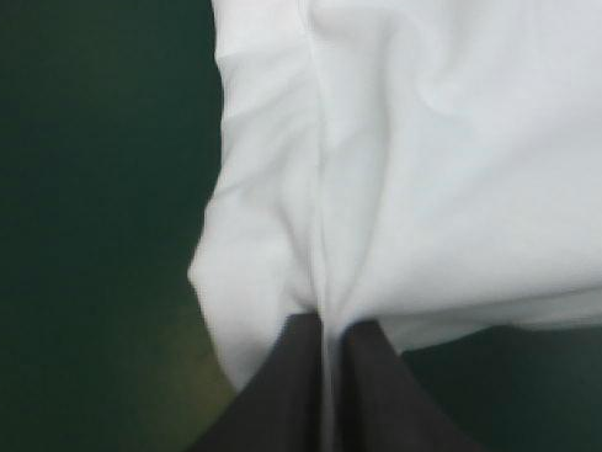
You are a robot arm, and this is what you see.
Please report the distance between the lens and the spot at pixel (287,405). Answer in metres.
0.084 metres
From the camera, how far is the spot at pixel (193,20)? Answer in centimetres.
26.6 centimetres
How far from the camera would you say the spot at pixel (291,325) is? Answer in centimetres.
10.9 centimetres
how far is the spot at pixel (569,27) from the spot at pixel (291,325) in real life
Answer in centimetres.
12.3 centimetres
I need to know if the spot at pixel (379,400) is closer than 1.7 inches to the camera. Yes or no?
No
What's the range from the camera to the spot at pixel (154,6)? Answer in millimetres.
271 millimetres
